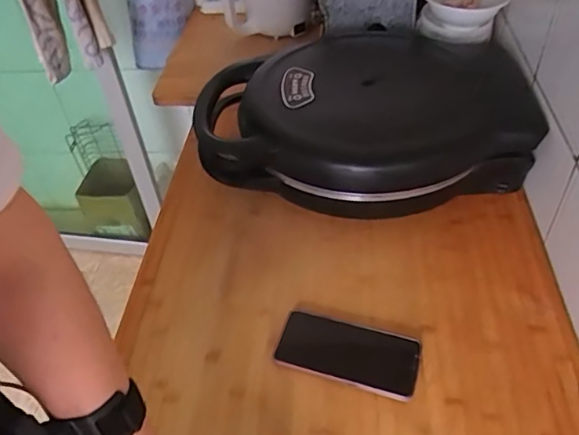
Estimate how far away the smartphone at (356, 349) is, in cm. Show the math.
Edge pixels: (279, 337), (417, 373)
Real span across the line of sight: about 16.8 cm
Span in pixels = sqrt((417 - 279)^2 + (373 - 337)^2) = 143 px
Focal length: about 520 px
Distance from the camera = focal length * real span / span in pixels = 520 * 16.8 / 143 = 61.1 cm
